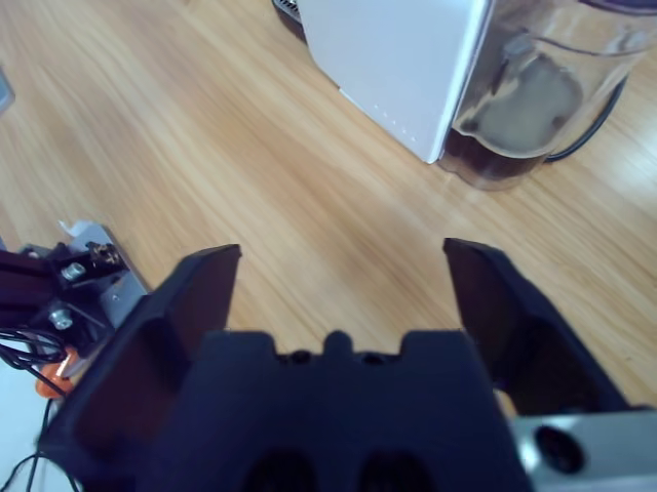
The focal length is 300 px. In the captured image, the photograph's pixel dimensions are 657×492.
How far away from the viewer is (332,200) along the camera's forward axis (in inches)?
11.21

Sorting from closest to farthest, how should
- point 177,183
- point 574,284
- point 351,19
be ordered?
1. point 351,19
2. point 574,284
3. point 177,183

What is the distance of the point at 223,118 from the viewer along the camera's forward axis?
32.1 cm

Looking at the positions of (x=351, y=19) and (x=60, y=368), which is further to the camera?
(x=60, y=368)

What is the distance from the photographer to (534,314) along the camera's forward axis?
0.243 ft

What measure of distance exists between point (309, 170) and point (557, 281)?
0.770 ft

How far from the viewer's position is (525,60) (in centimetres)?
15.1

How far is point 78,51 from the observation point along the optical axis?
37.5 cm

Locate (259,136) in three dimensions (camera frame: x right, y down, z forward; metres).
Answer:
(-0.079, -0.126, 0.310)

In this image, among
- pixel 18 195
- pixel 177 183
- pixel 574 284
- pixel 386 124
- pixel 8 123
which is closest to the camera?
pixel 574 284

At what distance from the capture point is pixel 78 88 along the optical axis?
0.36 metres

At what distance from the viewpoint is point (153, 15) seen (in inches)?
14.59

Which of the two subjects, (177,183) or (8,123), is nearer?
(177,183)

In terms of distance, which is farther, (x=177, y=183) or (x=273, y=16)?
(x=273, y=16)

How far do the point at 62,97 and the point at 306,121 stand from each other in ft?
1.03

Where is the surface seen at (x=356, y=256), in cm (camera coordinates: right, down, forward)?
(1.8, -0.3, 27.0)

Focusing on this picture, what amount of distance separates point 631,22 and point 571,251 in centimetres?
18.0

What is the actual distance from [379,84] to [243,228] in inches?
6.76

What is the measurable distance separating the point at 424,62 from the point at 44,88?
46.9cm

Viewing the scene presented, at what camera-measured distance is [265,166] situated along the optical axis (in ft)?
0.99

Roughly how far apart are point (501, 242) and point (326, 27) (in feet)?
0.75

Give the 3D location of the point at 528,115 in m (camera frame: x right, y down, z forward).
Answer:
(0.116, -0.088, 0.183)

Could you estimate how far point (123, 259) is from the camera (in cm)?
28.6
